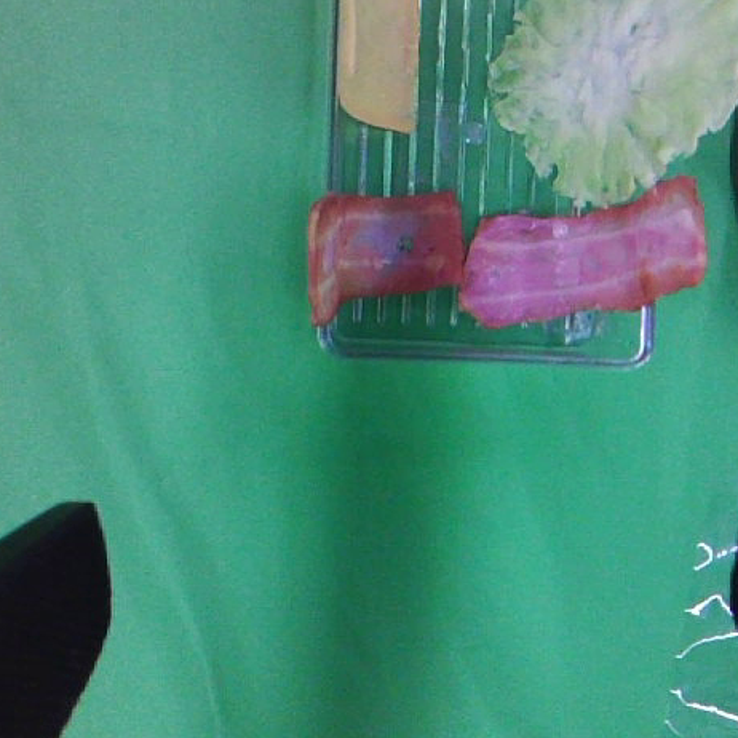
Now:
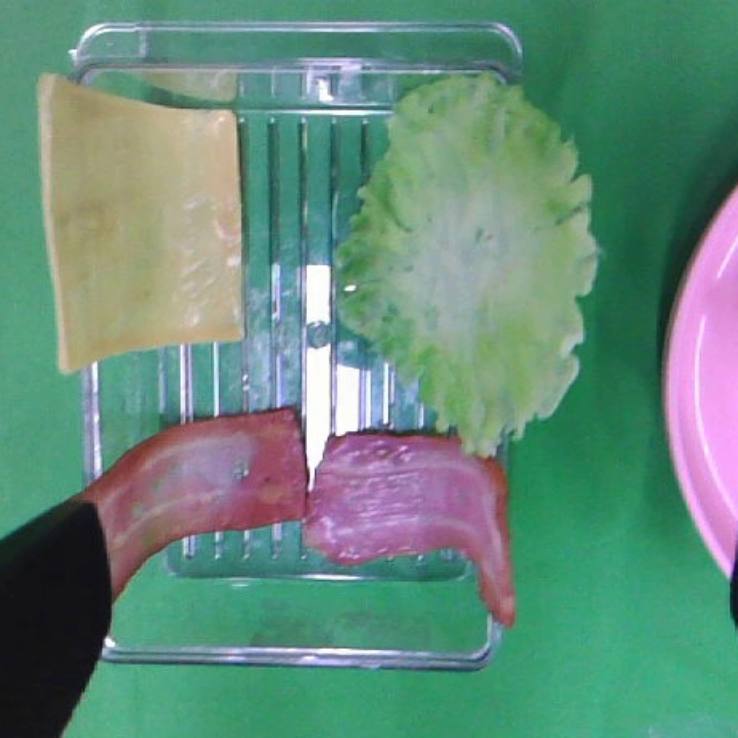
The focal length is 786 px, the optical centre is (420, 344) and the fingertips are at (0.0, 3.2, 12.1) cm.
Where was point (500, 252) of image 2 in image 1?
[659, 32]
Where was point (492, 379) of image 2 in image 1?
[651, 129]
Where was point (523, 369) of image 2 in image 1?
[689, 105]
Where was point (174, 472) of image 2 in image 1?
[357, 236]
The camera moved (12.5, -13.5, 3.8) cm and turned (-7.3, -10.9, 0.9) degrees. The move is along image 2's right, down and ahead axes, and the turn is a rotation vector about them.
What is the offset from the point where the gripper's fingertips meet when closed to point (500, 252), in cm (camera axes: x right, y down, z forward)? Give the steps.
Match in image 1: (659, 32)
Lens distortion: small
Without the rotation = (659, 32) rotated by (7.3, 10.9, -0.9) degrees = (851, -130)
Disparity in y = -130 − 252 = -382 px
Pixels from centre = -130 − 344 = -474 px
Depth = (focal length × move down − pixels from centre × move ahead) / disparity = (786 × (-13.5) − (-474) × 3.8) / (-382) = (-10611 − (-1801.2)) / (-382) = -8809.8 / (-382) = 23.1 cm
Right of the camera = (x − centre x) × depth / focal length = (500 − 420) × 23.1 / 786 = 2.4 cm
Down from the camera = (y − centre y) × depth / focal length = (252 − 344) × 23.1 / 786 = -2.7 cm
From the fingertips = (right, down, depth) − fingertips = (2.4, -2.7, 23.1) − (0.0, 3.2, 12.1) = (2.4, -5.9, 11.0) cm
Between the fingers? no
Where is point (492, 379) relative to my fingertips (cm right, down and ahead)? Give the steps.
Match in image 1: (651, 129)
Lens distortion: small
Without the rotation = (651, 129) rotated by (7.3, 10.9, -0.9) degrees = (837, -12)
Disparity in y = -12 − 379 = -391 px
Pixels from centre = -12 − 344 = -356 px
Depth = (focal length × move down − pixels from centre × move ahead) / disparity = (786 × (-13.5) − (-356) × 3.8) / (-391) = (-10611 − (-1352.8)) / (-391) = -9258.2 / (-391) = 23.7 cm
Right of the camera = (x − centre x) × depth / focal length = (492 − 420) × 23.7 / 786 = 2.2 cm
Down from the camera = (y − centre y) × depth / focal length = (379 − 344) × 23.7 / 786 = 1.1 cm
From the fingertips = (right, down, depth) − fingertips = (2.2, 1.1, 23.7) − (0.0, 3.2, 12.1) = (2.2, -2.1, 11.6) cm
Between the fingers? no
